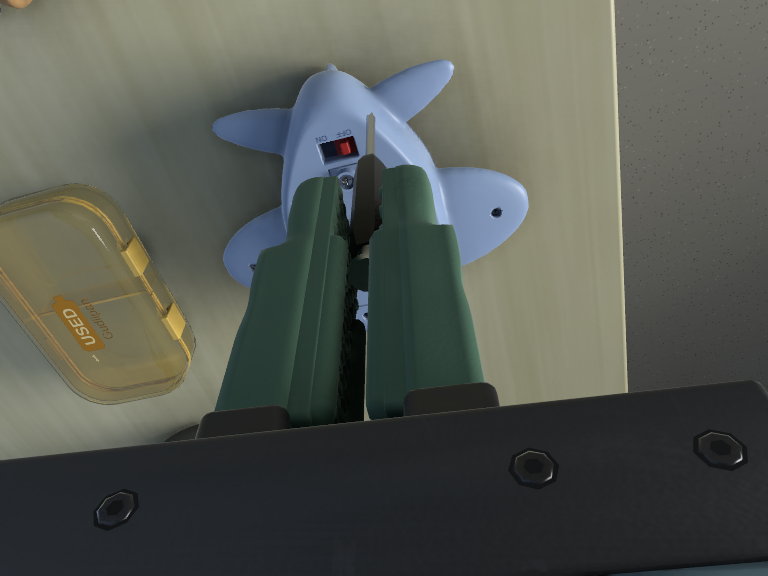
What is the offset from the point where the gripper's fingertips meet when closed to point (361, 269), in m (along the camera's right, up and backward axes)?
(-0.001, -0.012, 0.019)

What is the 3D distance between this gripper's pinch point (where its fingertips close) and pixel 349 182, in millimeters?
100

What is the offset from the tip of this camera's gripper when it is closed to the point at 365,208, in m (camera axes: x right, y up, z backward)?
(-0.001, 0.003, 0.003)

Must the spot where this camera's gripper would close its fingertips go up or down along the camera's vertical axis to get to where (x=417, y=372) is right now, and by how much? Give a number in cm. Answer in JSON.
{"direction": "down", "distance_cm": 2.8}

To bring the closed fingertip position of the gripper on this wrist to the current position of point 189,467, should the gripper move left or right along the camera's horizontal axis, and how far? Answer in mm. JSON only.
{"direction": "left", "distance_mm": 18}

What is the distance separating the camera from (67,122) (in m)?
0.292

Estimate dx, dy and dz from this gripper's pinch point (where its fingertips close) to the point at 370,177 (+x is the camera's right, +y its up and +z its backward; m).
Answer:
(0.000, 0.013, -0.010)

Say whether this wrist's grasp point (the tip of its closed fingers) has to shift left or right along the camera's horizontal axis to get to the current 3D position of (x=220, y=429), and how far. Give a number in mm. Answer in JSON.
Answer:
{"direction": "left", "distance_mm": 18}

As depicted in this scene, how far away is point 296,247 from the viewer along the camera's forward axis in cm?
11.9

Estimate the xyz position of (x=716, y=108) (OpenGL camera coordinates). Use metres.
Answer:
(0.463, 0.250, -0.855)

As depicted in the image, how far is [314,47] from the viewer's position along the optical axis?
0.895 feet

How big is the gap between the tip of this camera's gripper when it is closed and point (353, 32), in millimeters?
151

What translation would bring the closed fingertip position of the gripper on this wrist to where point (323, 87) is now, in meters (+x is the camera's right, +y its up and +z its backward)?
(-0.020, 0.060, -0.083)

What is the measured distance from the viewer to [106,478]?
68mm

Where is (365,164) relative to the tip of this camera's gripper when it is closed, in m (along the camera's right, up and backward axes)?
(-0.001, 0.018, -0.018)

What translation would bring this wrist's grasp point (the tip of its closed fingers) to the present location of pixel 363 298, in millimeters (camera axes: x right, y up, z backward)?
(-6, -21, -133)

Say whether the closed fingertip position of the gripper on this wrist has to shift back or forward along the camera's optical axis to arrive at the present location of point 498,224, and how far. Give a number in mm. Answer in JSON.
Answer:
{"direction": "forward", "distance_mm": 122}

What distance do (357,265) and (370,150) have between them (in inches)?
2.45
